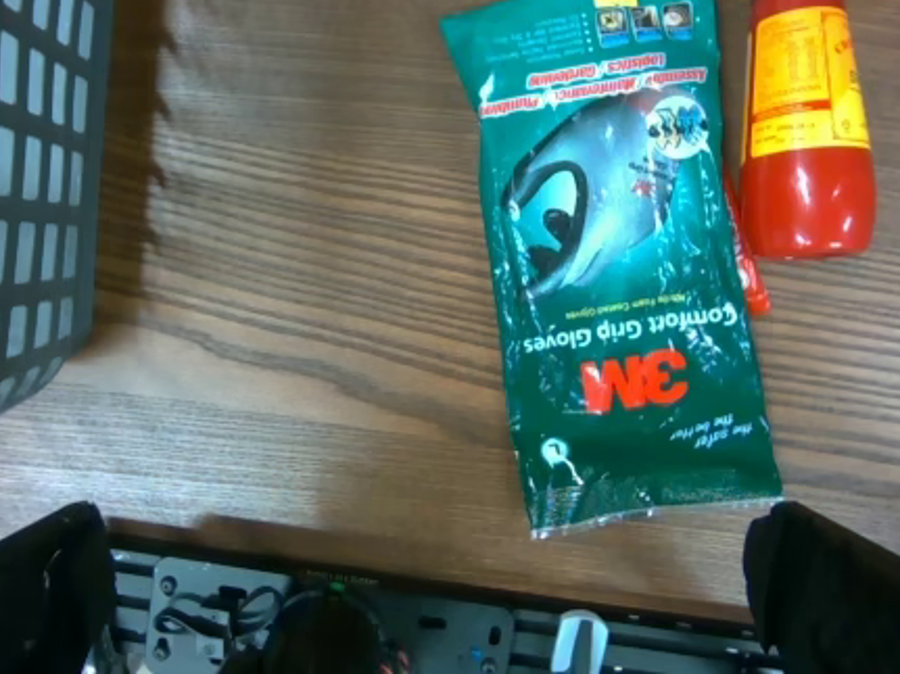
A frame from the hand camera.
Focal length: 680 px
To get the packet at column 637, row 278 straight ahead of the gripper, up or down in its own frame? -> down
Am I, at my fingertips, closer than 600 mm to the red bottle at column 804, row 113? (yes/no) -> yes
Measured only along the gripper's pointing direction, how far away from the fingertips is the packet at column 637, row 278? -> ~25.8 cm
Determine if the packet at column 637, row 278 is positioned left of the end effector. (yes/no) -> no
